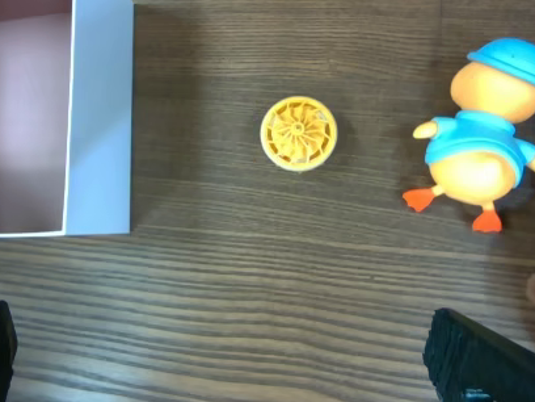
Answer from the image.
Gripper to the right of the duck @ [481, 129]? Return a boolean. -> false
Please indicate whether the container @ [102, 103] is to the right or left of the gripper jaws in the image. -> left
